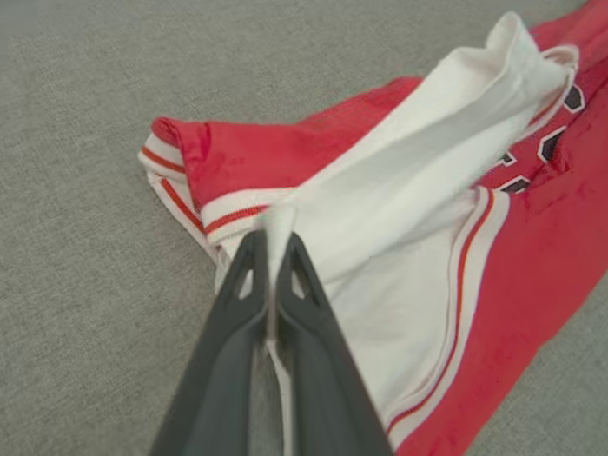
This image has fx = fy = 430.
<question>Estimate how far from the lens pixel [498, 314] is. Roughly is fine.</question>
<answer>22 cm or so.</answer>
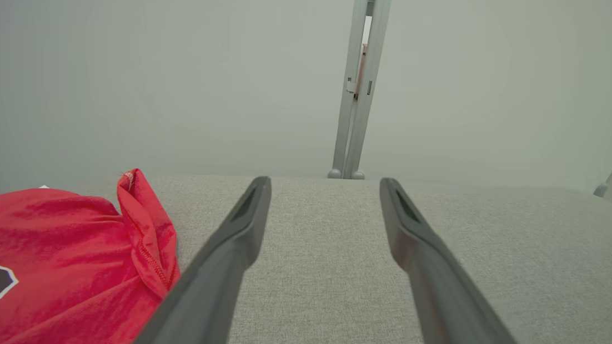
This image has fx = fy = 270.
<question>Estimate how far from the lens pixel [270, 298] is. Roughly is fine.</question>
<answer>26 cm or so.</answer>
